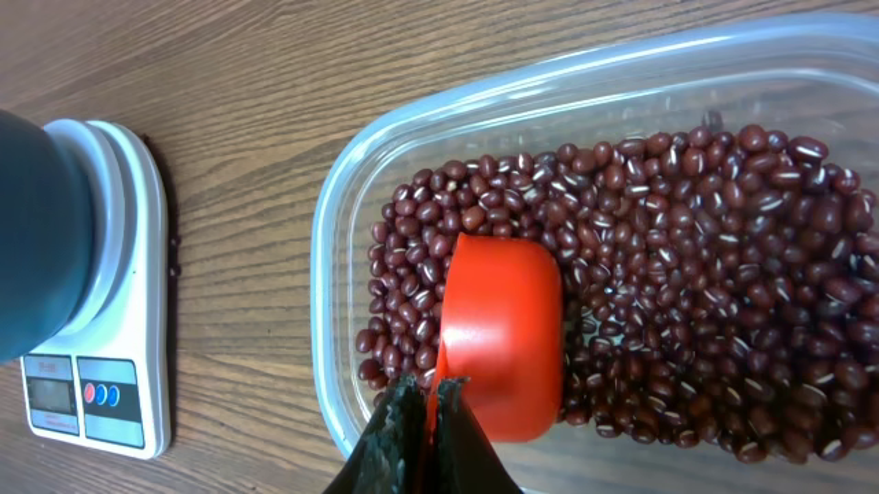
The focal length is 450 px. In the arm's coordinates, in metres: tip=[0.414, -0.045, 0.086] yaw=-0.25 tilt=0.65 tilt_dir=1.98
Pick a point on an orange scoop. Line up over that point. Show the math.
Orange scoop: at (501, 302)
Spot straight below the gripper: (472, 385)
Offset right in the picture: about 0.006 m
Offset up in the picture: about 0.022 m
Picture right, in the arm's axes = (cos(yaw), sin(yaw)) = (cos(-0.25), sin(-0.25)) = (0.969, -0.247)
Picture up, in the arm's axes = (-sin(yaw), cos(yaw)) = (0.247, 0.969)
Move = offset right * picture right + offset up * picture up = 0.006 * (0.969, -0.247) + 0.022 * (0.247, 0.969) = (0.011, 0.020) m
New position = tip + move = (0.414, -0.045) + (0.011, 0.020) = (0.425, -0.025) m
Length of the move = sqrt(0.011^2 + 0.020^2) = 0.023 m
Lined up already (within 0.02 m)? 0.023 >= 0.02, so no
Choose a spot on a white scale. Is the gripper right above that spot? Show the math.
White scale: at (92, 372)
Spot straight below the gripper: (472, 385)
Offset right in the picture: about -0.287 m
Offset up in the picture: about -0.036 m (as if seen from straight overhead; perspective puts the point's pixel above the landing spot)
Picture right, in the arm's axes = (cos(yaw), sin(yaw)) = (cos(-0.25), sin(-0.25)) = (0.969, -0.247)
Picture up, in the arm's axes = (-sin(yaw), cos(yaw)) = (0.247, 0.969)
Move = offset right * picture right + offset up * picture up = -0.287 * (0.969, -0.247) + (-0.036) * (0.247, 0.969) = (-0.287, 0.036) m
New position = tip + move = (0.414, -0.045) + (-0.287, 0.036) = (0.127, -0.009) m
Length of the move = sqrt((-0.287)^2 + 0.036^2) = 0.289 m
Lined up (within 0.02 m)? 0.289 >= 0.02, so no
